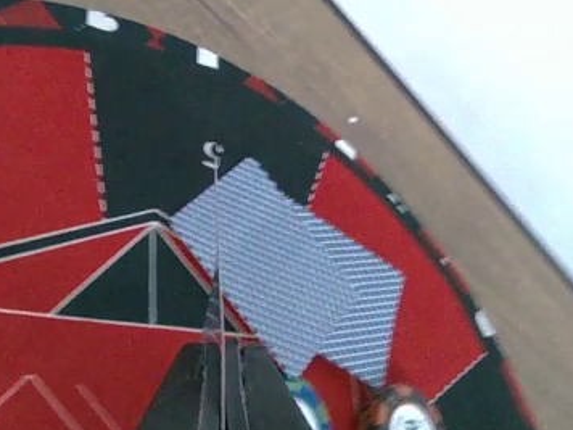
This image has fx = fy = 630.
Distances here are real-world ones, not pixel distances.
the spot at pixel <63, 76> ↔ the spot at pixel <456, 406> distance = 0.25 meters.
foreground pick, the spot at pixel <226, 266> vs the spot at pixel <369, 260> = The spot at pixel <226, 266>.
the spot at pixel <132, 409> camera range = 0.23 meters.
